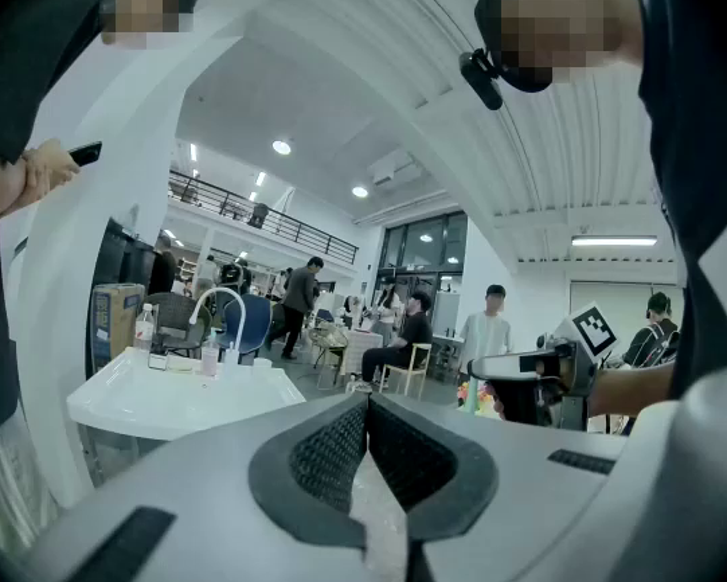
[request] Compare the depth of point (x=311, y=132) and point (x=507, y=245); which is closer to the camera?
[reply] point (x=507, y=245)
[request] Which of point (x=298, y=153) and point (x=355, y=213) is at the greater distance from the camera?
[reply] point (x=355, y=213)
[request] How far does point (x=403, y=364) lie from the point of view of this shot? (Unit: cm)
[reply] 201
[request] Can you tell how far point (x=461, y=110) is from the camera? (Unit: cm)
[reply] 122
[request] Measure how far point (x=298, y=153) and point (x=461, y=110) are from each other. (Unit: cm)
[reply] 571
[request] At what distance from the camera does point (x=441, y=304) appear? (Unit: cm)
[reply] 520
